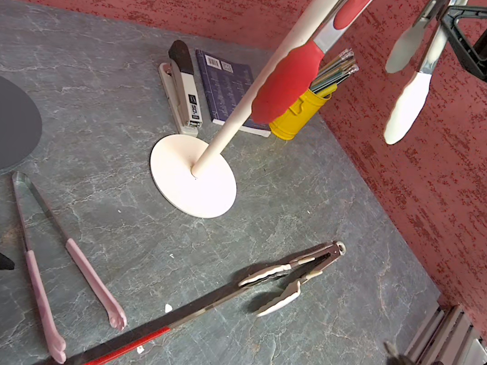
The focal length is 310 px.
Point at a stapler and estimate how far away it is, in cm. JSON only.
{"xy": [177, 71], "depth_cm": 49.8}
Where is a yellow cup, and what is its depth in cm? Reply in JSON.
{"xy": [301, 111], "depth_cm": 59.9}
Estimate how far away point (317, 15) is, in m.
0.288
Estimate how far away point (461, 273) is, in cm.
68.9
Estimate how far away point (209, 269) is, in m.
0.394
